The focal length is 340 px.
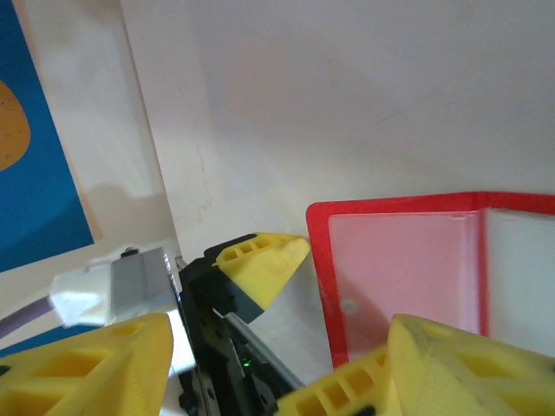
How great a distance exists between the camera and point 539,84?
10.6cm

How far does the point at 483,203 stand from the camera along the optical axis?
0.131 metres

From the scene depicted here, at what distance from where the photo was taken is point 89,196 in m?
0.553

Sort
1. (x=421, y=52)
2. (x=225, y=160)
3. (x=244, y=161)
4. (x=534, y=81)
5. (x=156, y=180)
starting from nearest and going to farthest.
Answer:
(x=534, y=81) < (x=421, y=52) < (x=244, y=161) < (x=225, y=160) < (x=156, y=180)

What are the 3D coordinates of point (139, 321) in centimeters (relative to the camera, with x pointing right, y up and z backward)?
(-3.4, -2.8, -8.5)

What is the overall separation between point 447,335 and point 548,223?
0.070 metres

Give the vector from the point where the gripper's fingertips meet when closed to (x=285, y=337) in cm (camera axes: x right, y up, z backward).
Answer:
(0.8, -9.3, -23.8)

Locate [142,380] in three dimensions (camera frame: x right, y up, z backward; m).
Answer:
(-0.030, -0.039, -0.076)

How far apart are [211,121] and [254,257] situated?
0.540 ft

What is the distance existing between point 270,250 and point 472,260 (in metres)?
0.123

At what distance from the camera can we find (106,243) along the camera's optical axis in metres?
0.581

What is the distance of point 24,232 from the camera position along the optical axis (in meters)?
0.513

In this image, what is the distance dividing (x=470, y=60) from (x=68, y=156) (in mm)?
564

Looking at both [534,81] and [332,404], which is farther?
[332,404]

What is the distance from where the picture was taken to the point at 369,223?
0.610 feet

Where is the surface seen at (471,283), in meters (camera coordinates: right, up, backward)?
(0.084, -0.033, -0.145)

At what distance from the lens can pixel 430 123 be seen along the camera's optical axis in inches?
5.54

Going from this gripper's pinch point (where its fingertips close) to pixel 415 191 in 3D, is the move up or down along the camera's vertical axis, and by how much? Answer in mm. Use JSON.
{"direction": "up", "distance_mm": 41}

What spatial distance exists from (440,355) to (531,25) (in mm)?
103

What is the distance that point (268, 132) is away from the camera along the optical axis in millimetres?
249

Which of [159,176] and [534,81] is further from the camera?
[159,176]

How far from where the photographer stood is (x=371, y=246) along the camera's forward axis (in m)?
0.190

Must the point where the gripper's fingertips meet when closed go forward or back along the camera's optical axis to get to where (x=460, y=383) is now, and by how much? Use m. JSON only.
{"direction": "back", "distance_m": 0.034}

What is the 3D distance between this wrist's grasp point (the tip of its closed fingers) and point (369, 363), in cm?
7.6

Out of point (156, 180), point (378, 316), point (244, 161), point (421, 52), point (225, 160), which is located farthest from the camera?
point (156, 180)

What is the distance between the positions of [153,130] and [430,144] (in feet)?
1.555
